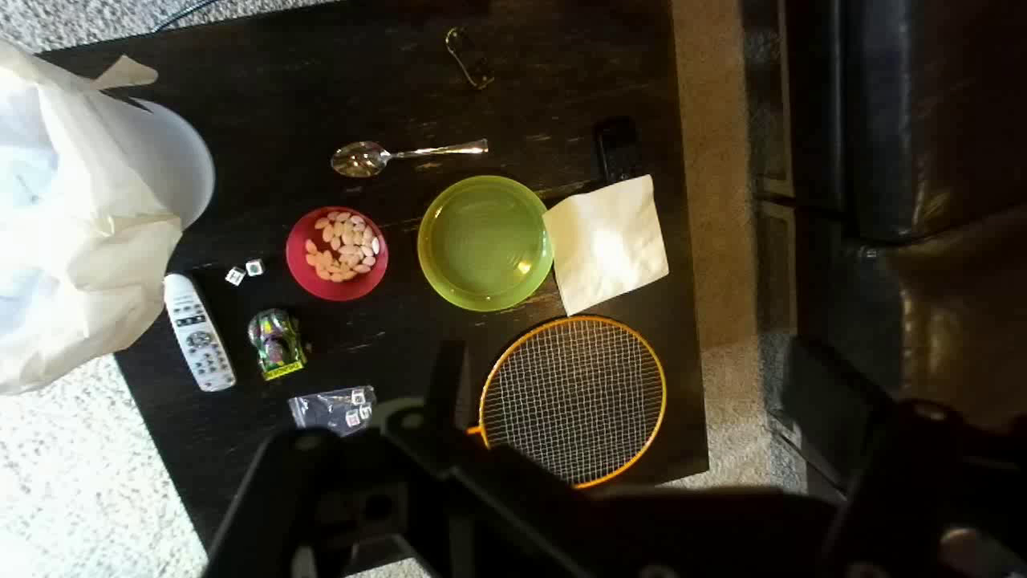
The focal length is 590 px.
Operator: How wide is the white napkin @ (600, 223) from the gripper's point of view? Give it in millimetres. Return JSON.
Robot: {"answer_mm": 153}
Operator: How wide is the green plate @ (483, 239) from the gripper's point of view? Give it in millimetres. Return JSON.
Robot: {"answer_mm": 178}
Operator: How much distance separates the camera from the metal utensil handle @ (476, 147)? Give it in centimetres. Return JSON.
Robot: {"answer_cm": 76.1}
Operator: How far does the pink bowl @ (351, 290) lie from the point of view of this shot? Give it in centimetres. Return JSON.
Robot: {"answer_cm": 77.3}
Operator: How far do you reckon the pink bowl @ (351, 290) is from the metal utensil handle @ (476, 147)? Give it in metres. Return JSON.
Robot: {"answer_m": 0.248}
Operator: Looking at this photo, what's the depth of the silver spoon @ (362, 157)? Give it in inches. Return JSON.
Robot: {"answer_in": 29.1}
